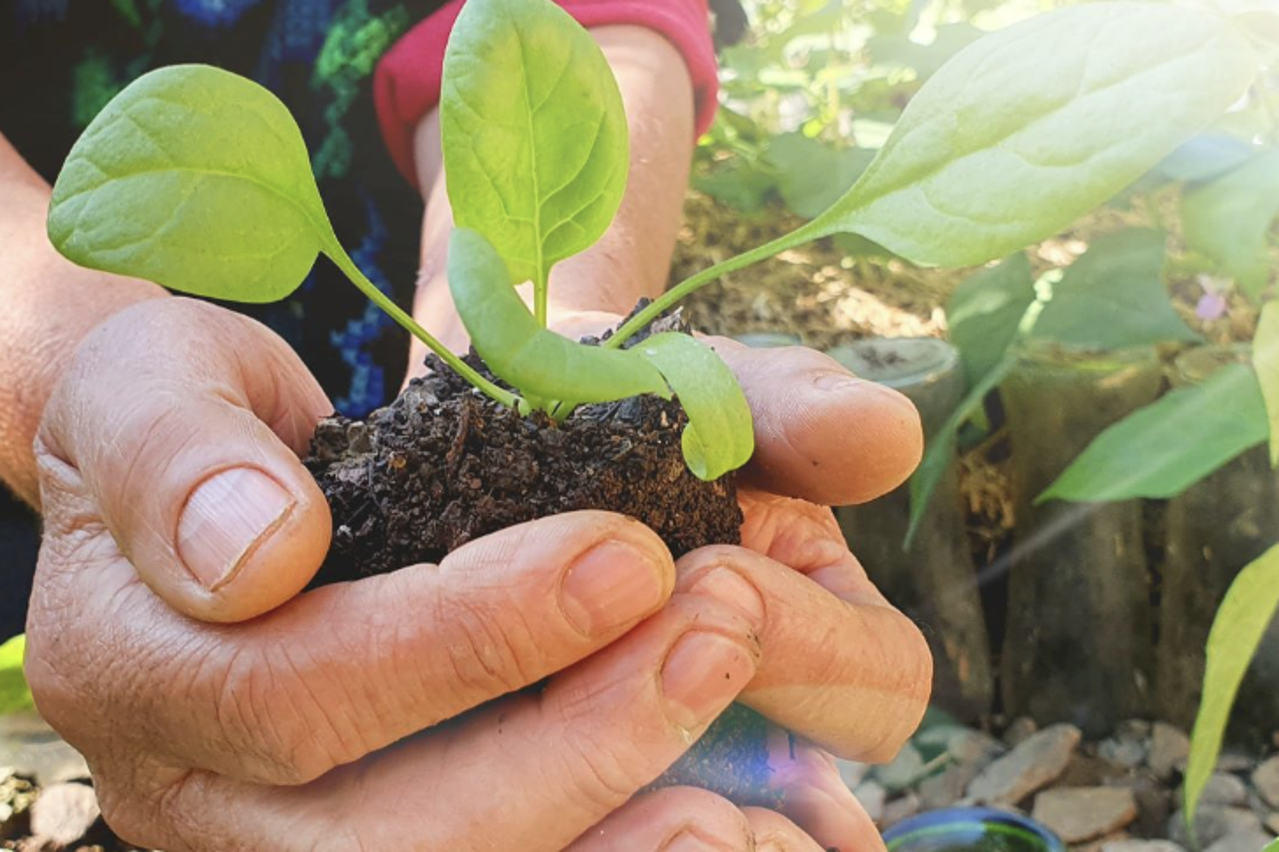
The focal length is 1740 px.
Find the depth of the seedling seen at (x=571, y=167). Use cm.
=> 35.2
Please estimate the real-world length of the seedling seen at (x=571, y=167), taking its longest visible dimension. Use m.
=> 0.227
